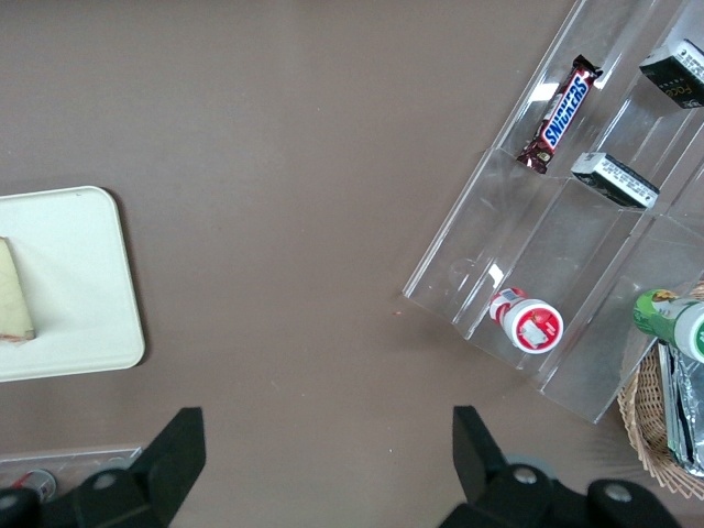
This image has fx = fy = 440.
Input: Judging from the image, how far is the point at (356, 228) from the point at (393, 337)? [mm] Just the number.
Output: 165
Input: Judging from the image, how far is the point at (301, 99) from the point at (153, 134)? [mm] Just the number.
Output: 208
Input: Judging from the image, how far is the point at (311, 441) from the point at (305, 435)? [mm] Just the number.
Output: 14
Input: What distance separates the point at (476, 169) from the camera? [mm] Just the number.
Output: 588
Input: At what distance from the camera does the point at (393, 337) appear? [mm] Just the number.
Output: 628
